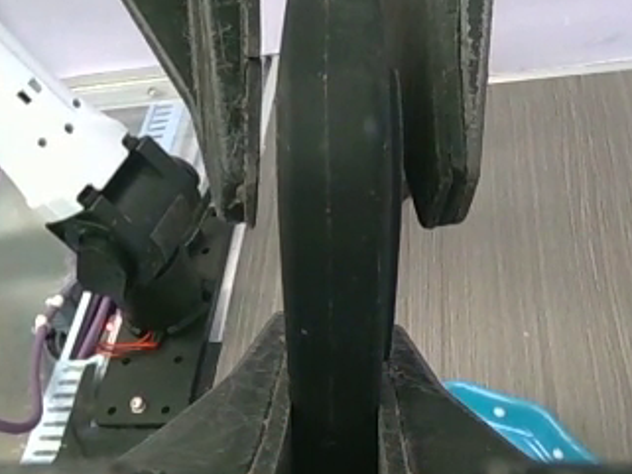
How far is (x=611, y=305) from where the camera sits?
51.2cm

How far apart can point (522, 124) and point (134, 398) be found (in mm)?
379

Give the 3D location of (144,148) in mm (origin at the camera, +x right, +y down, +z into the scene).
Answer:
(-106, -55, 488)

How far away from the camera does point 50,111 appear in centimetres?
45.0

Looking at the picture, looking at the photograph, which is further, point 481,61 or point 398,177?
point 481,61

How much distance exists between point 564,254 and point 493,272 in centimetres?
5.3

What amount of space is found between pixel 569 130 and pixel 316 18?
0.581 meters

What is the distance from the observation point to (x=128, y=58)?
0.801 metres

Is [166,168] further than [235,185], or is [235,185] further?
[166,168]

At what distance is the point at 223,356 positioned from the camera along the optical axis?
556 millimetres

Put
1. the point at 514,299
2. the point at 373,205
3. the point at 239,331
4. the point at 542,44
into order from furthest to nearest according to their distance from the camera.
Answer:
1. the point at 542,44
2. the point at 239,331
3. the point at 514,299
4. the point at 373,205

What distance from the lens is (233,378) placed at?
11.0 cm

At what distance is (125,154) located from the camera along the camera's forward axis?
477mm

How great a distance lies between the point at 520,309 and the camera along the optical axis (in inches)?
20.71

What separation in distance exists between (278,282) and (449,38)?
18.73 inches

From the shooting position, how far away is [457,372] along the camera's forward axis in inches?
19.88

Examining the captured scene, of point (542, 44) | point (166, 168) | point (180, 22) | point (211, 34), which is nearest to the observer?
point (211, 34)

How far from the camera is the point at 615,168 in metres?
0.591

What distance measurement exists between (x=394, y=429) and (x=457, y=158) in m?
0.049

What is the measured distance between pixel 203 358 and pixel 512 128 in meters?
0.317

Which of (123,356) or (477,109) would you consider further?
(123,356)

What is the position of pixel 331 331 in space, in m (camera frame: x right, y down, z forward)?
(0.002, 0.011, 0.090)

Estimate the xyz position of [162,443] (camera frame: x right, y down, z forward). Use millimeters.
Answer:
(-17, 23, 86)
